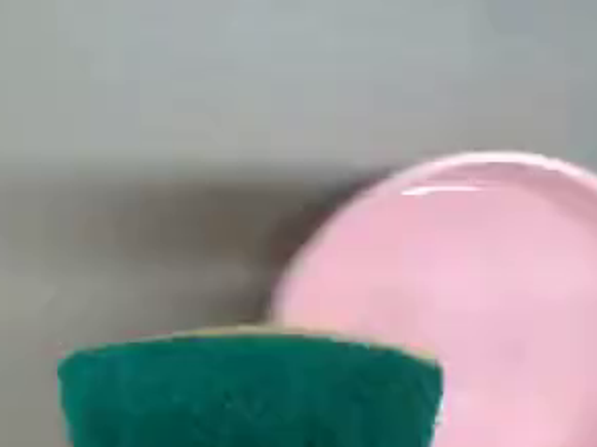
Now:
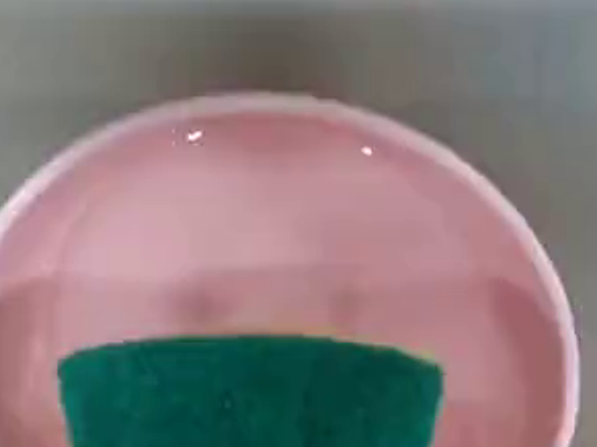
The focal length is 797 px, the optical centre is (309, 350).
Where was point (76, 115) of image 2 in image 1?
[313, 176]
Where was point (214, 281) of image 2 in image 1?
[409, 293]
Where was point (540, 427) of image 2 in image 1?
out of view
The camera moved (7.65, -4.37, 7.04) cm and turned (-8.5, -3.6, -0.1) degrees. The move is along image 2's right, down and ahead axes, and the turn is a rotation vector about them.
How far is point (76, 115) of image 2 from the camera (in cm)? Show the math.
Same point in image 1: (313, 176)
Lens distortion: small
Corrected for the turn = (313, 176) rotated by (8.5, 3.6, 0.1) degrees = (365, 46)
Parallax in x = 365 - 76 = 289 px
Pixels from centre = 365 - 309 = 56 px
Depth = (focal length * move right - pixels from centre * move ahead) / parallax = (797 * 7.65 - 56 * 7.04) / 289 = (6097.05 - 394.24) / 289 = 5702.81 / 289 = 19.7 cm
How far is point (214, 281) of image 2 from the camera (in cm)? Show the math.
Same point in image 1: (409, 293)
Lens distortion: small
Corrected for the turn = (409, 293) rotated by (8.5, 3.6, 0.1) degrees = (463, 171)
Parallax in x = 463 - 214 = 249 px
Pixels from centre = 463 - 309 = 154 px
Depth = (focal length * move right - pixels from centre * move ahead) / parallax = (797 * 7.65 - 154 * 7.04) / 249 = (6097.05 - 1084.16) / 249 = 5012.89 / 249 = 20.1 cm
